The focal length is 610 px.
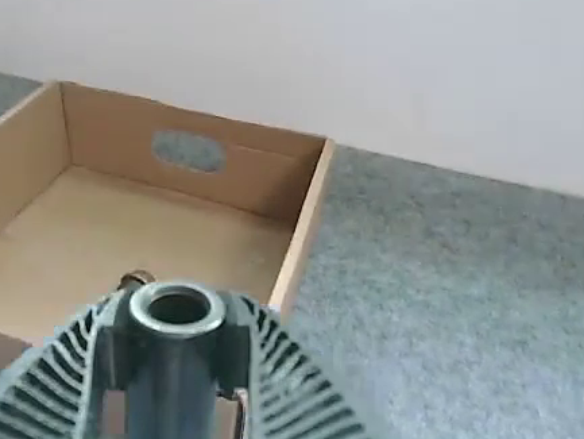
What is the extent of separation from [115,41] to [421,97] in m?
0.242

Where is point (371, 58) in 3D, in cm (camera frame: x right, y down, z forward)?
(5.7, -11.5, 43.6)

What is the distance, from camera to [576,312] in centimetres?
36.2

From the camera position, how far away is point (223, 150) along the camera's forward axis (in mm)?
387

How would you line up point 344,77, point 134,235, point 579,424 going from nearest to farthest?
point 579,424
point 134,235
point 344,77

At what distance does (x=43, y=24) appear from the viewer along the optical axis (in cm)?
47.9

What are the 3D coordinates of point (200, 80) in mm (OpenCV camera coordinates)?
(-73, -111, 478)

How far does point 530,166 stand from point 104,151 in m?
0.310

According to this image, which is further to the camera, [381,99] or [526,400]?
[381,99]

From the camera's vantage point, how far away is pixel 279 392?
9.7 cm

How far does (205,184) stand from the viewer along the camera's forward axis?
406 millimetres

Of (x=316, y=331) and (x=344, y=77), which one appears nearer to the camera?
(x=316, y=331)

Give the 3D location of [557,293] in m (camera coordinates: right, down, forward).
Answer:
(0.155, 0.043, 0.372)

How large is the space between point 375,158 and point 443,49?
3.53 inches

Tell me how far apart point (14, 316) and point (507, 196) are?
1.079 ft

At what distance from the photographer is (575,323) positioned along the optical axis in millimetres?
357

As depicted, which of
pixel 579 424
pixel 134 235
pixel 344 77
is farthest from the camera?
pixel 344 77

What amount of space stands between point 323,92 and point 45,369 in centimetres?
38.8

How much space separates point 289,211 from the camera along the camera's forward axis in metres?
0.397

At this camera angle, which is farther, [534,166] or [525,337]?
[534,166]

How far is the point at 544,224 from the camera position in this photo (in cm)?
41.9

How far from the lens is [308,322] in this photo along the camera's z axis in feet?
1.086

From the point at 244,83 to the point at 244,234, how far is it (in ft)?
0.477
